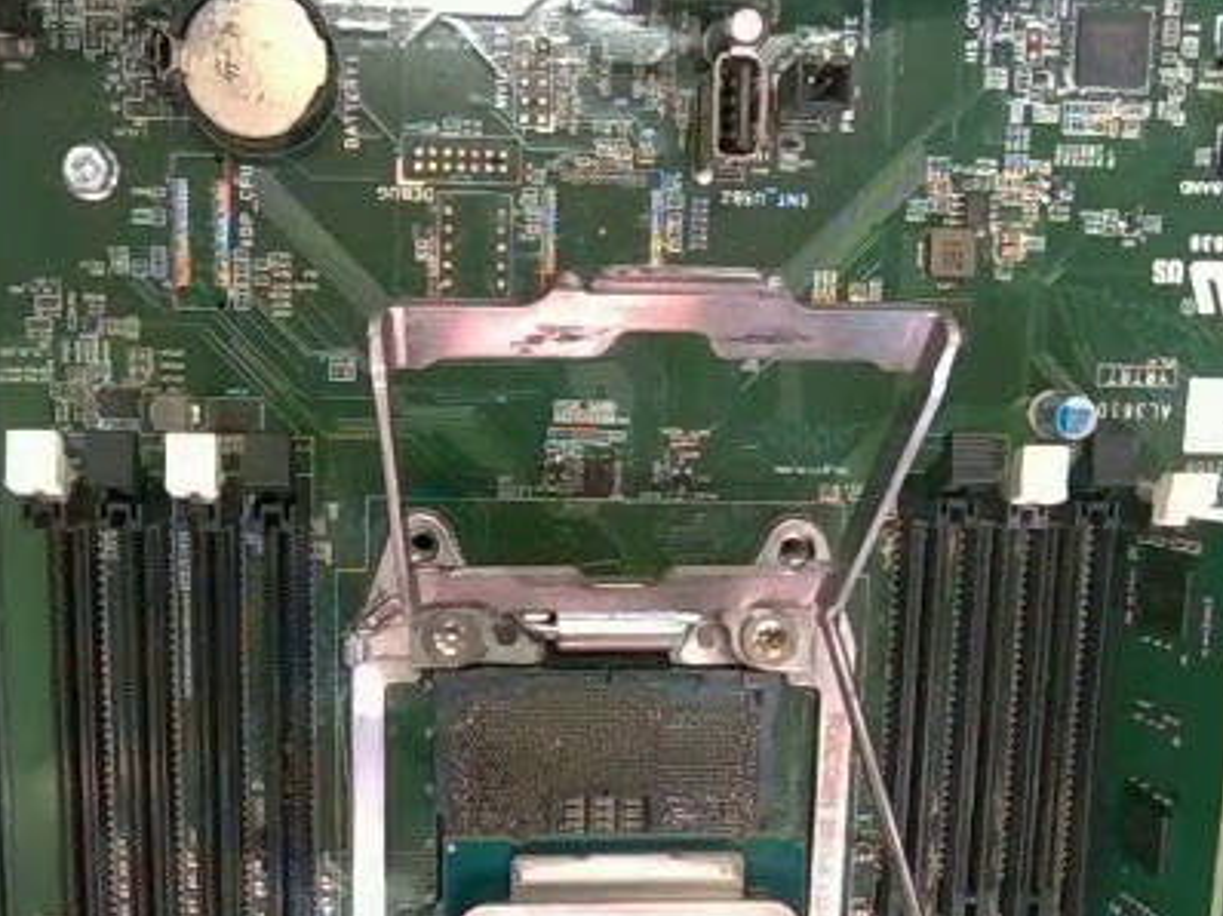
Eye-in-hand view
The real width of the chip at (1116, 38) is roughly one centimetre.
Measured from the camera, the green motherboard at (1190, 182) is eighteen centimetres away.
Seen from the camera, the chip at (1116, 38) lies at a depth of eighteen centimetres.
